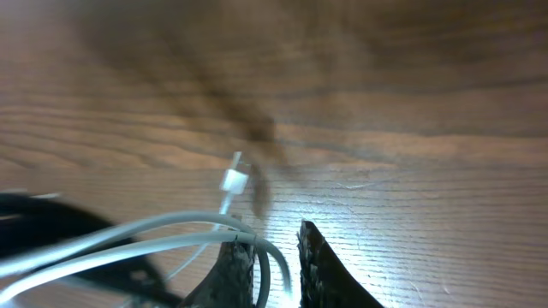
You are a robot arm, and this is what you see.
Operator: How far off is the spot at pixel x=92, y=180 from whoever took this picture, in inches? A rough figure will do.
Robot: about 11 inches
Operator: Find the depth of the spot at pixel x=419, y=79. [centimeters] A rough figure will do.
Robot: about 17 centimeters
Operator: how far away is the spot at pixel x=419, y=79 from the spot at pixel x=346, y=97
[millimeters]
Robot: about 45 millimeters
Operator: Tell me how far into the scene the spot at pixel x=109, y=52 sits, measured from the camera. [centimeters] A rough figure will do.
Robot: about 25 centimeters
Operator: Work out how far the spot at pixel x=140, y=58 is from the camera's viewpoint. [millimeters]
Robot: about 238 millimeters
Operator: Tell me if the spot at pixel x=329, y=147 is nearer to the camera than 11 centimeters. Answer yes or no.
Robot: no
